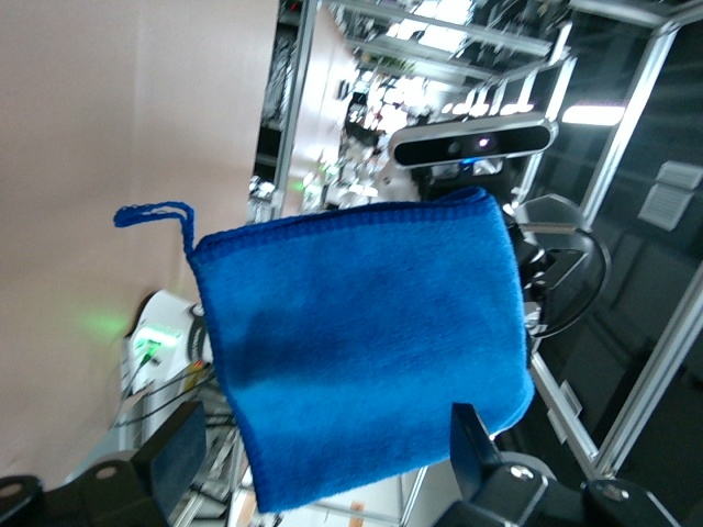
[request] Give me the range from the camera to pixel (197, 166).
A. 11 inches B. 21 inches C. 5 inches D. 40 inches
[reply] D. 40 inches
[request] Give me the range from the camera to pixel (654, 373).
A. 77 inches B. 36 inches
[reply] B. 36 inches
[request] Give me the range from the camera to pixel (85, 212).
A. 55 inches B. 119 inches C. 25 inches D. 259 inches
[reply] C. 25 inches
[request] Give me the range from the camera to pixel (536, 328).
A. 14 inches B. 6 inches C. 28 inches
[reply] A. 14 inches
[request] Give me the range from the camera to pixel (54, 401).
A. 27 inches B. 45 inches
[reply] A. 27 inches
